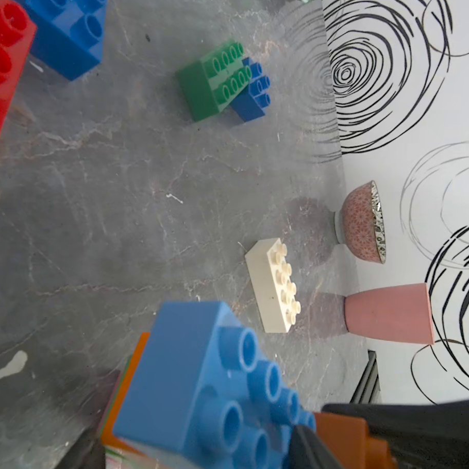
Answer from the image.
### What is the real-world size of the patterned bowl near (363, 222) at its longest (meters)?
roughly 0.099 meters

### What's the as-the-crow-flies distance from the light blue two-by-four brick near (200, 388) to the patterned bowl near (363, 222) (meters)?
roughly 0.476 meters

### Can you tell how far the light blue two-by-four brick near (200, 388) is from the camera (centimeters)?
roughly 7.0 centimeters

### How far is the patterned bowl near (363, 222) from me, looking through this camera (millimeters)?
roughly 480 millimeters

